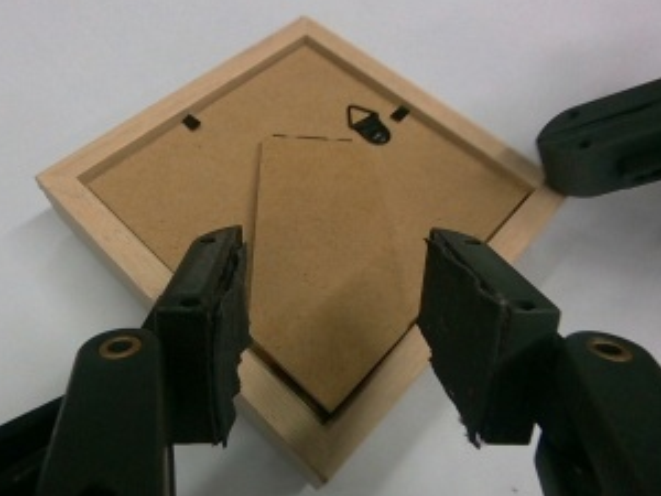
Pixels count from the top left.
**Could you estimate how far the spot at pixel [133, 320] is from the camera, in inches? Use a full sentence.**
Relative to the camera, the spot at pixel [133, 320] sits at a depth of 5.9 inches.

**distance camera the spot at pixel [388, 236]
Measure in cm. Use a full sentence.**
Along the camera's viewing axis, the spot at pixel [388, 236] is 14.4 centimetres out.

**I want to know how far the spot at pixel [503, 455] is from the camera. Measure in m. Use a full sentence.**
The spot at pixel [503, 455] appears at a camera distance of 0.145 metres.

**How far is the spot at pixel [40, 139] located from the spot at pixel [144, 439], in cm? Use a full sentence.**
The distance separating the spot at pixel [40, 139] and the spot at pixel [144, 439] is roughly 17.5 centimetres.

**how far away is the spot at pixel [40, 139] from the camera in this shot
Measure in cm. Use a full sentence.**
Seen from the camera, the spot at pixel [40, 139] lies at a depth of 18.4 centimetres.

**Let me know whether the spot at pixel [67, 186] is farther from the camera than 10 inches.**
No

